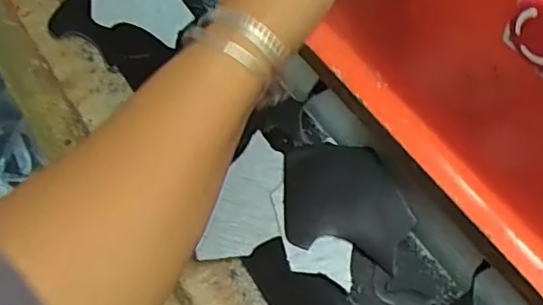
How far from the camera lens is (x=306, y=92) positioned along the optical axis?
1.787 ft

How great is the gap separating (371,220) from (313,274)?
2.74 inches

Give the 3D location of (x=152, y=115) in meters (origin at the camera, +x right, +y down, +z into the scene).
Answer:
(-0.057, -0.018, 0.276)

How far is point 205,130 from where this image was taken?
0.958 ft

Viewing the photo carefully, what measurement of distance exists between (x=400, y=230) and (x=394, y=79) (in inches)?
4.98

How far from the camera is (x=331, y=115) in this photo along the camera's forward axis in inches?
21.20

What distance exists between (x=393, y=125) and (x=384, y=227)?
0.09m

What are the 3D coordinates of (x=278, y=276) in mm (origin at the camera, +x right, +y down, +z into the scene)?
(5, 100, 468)

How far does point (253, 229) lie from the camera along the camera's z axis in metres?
0.49

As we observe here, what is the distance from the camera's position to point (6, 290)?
0.23m

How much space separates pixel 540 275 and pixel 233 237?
22.9cm

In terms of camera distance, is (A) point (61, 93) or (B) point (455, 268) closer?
(B) point (455, 268)

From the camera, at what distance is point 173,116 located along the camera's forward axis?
28.1 centimetres

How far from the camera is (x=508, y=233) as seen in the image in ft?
1.32

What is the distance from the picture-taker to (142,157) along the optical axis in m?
0.26

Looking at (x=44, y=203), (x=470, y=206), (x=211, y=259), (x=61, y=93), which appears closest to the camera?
(x=44, y=203)

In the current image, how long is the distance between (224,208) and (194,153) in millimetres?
215

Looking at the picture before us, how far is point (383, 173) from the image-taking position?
50.6 cm

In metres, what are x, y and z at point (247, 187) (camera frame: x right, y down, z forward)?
(-0.021, 0.031, 0.516)

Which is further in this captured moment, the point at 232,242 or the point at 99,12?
the point at 99,12

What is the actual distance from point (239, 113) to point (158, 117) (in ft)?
0.16

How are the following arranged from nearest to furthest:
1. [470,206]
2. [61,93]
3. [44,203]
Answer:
[44,203] < [470,206] < [61,93]

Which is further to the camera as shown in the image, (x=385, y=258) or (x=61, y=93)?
(x=61, y=93)
